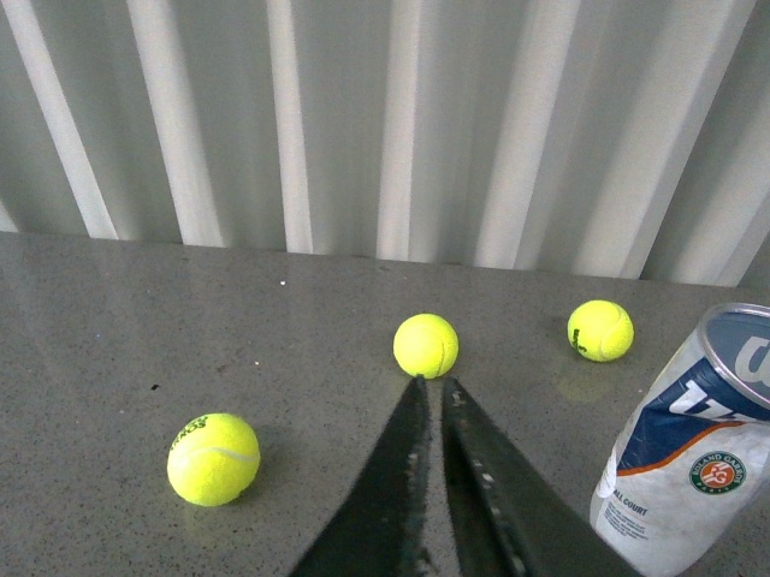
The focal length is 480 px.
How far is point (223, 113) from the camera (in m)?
0.621
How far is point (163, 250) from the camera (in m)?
0.702
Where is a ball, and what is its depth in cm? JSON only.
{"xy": [214, 457], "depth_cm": 34.9}
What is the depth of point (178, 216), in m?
0.694
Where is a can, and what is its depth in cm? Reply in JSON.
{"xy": [688, 457], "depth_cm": 28.1}
